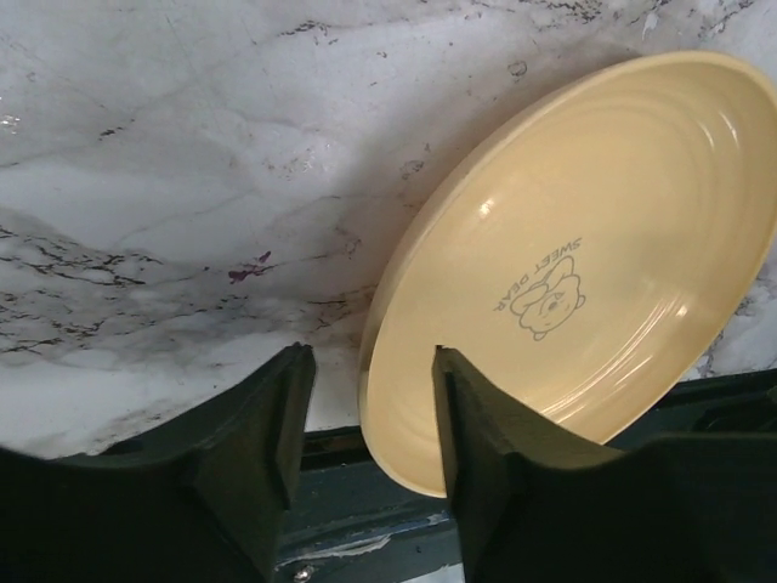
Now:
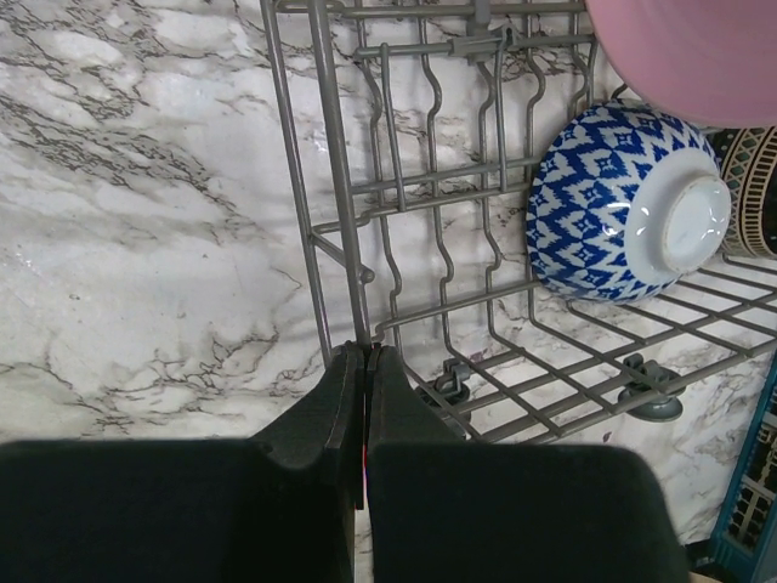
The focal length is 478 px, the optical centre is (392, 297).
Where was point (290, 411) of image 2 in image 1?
on the gripper
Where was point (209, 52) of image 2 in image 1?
out of view
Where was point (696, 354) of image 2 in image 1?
out of view
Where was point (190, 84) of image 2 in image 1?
out of view
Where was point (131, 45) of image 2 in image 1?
out of view
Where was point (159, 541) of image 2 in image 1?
on the gripper
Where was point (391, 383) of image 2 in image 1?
on the gripper
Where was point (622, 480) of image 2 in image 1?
on the gripper
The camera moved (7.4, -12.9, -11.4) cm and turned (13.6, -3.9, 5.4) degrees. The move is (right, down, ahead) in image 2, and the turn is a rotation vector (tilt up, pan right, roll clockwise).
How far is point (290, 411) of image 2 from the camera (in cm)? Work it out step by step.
Same point in image 1: it moves with the camera, so can't triangulate
Depth by eye ≈ 9.2 cm
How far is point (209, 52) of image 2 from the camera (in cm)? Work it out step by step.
Same point in image 1: out of view, so can't triangulate
Depth by eye ≈ 18.6 cm
